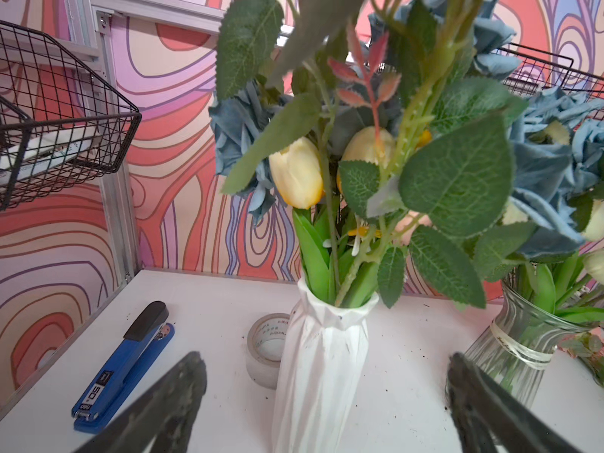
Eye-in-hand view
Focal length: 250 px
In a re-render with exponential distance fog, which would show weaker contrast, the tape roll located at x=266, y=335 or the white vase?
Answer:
the tape roll
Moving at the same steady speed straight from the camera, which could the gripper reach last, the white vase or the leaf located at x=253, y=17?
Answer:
the white vase
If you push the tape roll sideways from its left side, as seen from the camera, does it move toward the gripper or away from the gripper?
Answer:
toward the gripper
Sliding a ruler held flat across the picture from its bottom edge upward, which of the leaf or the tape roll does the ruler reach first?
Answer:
the tape roll
